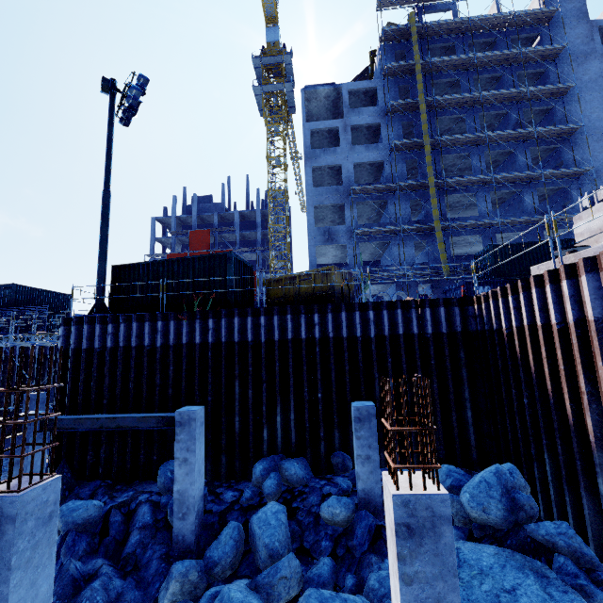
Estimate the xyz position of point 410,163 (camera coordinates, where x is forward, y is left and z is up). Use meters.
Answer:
(30.19, -10.90, 13.82)

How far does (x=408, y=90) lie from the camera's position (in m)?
31.2

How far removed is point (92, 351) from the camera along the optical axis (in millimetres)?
11750

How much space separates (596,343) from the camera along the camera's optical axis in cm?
592

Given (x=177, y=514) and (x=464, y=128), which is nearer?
(x=177, y=514)

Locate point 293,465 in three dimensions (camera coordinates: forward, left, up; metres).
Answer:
(9.62, 0.26, -5.24)

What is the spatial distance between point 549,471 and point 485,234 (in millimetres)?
24245

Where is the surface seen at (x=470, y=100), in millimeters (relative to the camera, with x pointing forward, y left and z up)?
(27859, -15627, 18587)

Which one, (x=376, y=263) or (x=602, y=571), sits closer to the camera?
(x=602, y=571)

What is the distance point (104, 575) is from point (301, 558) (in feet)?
16.0

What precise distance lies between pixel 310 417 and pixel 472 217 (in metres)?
25.2

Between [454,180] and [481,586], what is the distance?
27.9 metres

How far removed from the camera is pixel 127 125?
52.3ft

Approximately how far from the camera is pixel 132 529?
870 centimetres

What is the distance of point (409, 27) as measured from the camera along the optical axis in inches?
1141

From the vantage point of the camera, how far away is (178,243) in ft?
193

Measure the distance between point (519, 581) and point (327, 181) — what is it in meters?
33.0

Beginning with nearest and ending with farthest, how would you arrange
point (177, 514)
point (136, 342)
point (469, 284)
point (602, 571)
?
point (602, 571) → point (177, 514) → point (136, 342) → point (469, 284)

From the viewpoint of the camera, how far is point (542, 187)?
88.9 feet

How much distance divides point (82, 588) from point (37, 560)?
5529mm

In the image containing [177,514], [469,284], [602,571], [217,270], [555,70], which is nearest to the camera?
[602,571]

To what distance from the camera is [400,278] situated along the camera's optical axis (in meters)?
26.7
